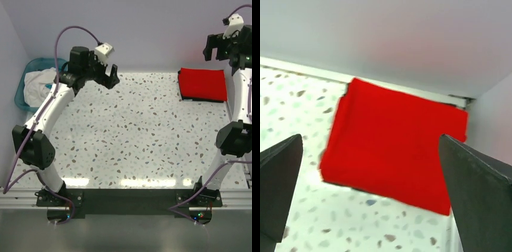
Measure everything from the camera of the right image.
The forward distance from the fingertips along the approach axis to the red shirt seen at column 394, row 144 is 171 mm.
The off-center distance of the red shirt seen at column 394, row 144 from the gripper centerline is 46 mm to the right.
